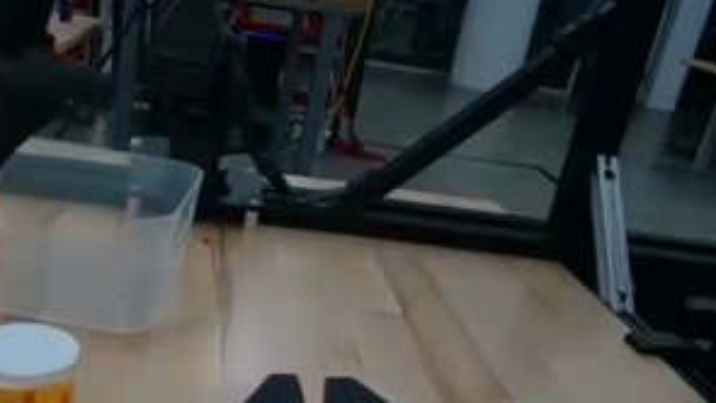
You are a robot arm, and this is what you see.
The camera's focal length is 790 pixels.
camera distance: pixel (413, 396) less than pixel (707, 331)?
yes
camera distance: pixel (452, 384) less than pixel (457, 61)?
yes
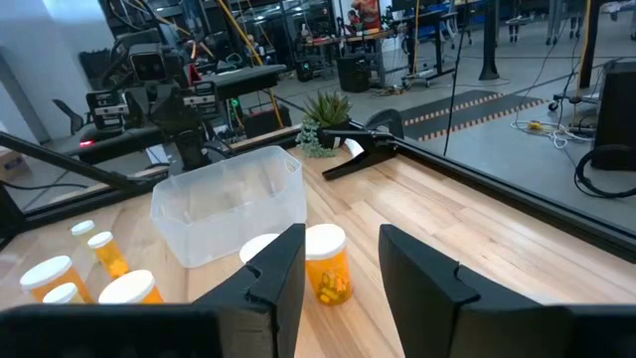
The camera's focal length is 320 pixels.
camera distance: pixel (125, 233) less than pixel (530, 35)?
yes
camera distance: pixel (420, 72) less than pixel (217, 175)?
no
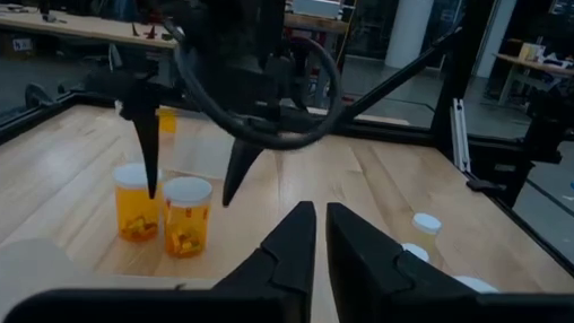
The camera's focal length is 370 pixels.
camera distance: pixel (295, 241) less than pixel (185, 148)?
yes
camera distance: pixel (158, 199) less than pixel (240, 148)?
no
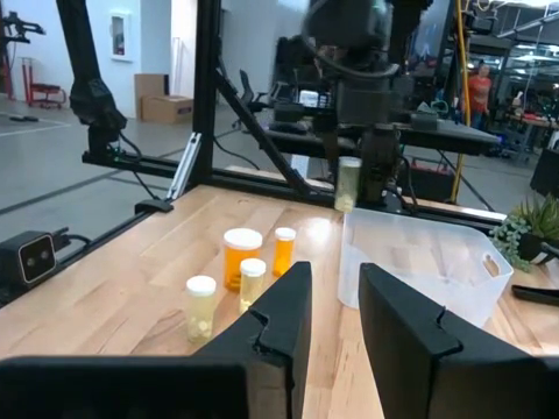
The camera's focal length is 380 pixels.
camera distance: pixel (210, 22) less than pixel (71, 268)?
no
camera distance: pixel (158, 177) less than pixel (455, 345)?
no
